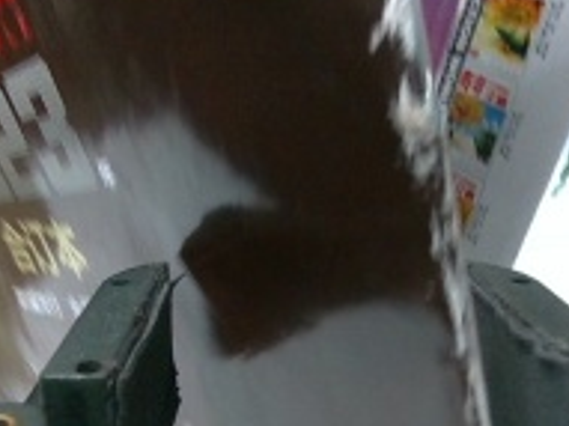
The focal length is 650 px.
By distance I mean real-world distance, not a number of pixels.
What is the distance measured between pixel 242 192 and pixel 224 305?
2.0 centimetres

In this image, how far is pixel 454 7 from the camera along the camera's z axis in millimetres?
145

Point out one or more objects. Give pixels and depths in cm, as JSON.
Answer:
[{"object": "dark glossy magazine", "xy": [290, 207], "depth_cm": 10.1}]

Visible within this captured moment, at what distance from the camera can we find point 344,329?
0.10 metres

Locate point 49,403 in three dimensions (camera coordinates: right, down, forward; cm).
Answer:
(-2.7, 2.2, 7.2)

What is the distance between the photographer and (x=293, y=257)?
104mm

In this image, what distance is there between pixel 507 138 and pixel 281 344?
0.14 meters

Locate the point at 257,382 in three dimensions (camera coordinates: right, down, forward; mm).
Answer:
(-5, 32, 119)

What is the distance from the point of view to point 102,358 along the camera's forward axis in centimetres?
7.5

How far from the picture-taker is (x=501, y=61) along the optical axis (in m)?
0.22

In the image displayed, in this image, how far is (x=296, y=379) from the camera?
0.363 feet

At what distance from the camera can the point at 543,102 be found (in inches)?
8.25

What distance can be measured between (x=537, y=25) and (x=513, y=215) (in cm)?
6.3

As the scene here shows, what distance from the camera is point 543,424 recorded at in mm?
76

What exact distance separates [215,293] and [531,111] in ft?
0.48
